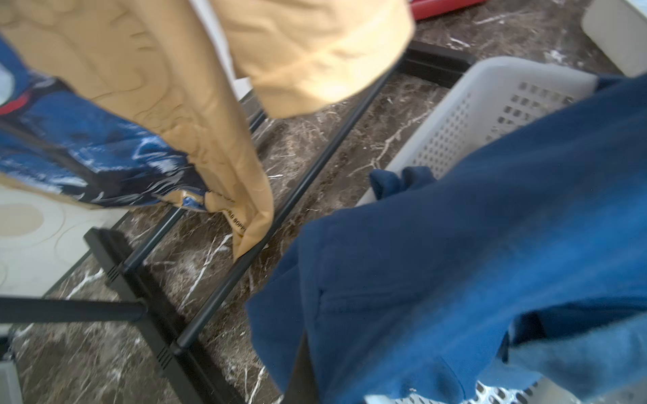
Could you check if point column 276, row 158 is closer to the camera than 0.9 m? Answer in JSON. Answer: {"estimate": true}
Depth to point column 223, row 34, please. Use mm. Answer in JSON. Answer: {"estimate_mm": 80}
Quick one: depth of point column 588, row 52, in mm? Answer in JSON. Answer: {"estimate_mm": 359}
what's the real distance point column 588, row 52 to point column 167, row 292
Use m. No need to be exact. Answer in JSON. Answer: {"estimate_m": 0.74}
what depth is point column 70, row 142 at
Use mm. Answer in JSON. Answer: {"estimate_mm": 189}
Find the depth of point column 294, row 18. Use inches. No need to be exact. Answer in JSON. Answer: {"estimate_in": 3}
